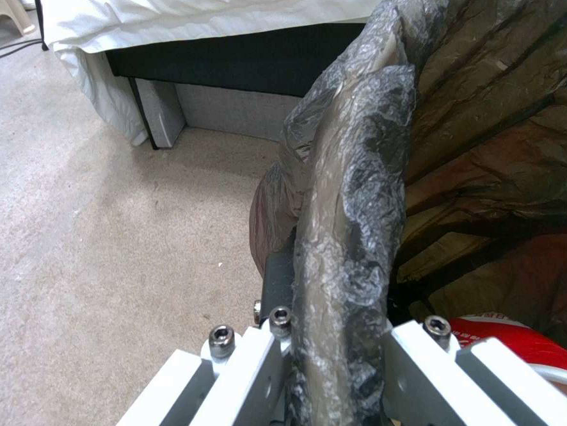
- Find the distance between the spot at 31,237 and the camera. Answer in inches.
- Looks like 28.9 in.
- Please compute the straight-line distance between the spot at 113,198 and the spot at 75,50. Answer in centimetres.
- About 27.6 cm, straight-line.
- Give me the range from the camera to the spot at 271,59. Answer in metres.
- Close to 0.617 m.
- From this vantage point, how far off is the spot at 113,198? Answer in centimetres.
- About 79.5 cm.
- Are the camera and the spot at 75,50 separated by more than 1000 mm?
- no
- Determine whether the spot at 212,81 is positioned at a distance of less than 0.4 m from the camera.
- no
